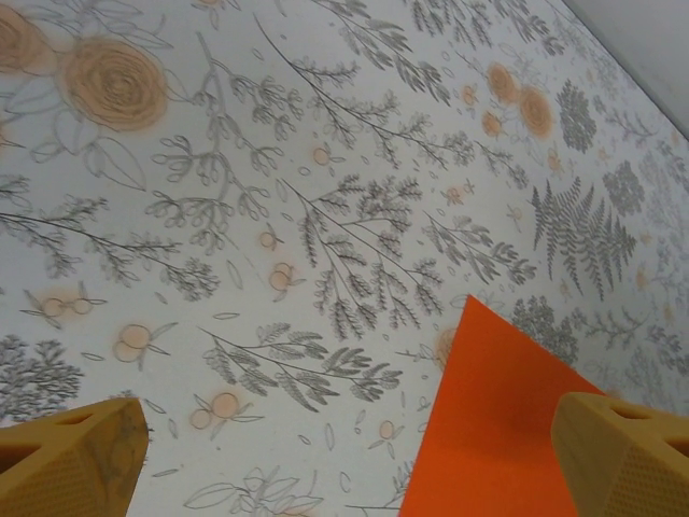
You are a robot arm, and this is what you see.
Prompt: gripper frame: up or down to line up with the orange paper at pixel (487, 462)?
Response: down

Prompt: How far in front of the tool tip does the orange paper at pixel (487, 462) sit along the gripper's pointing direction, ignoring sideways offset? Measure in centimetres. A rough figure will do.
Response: ~11 cm

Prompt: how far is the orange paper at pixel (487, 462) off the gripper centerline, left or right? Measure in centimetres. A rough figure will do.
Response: 9 cm right

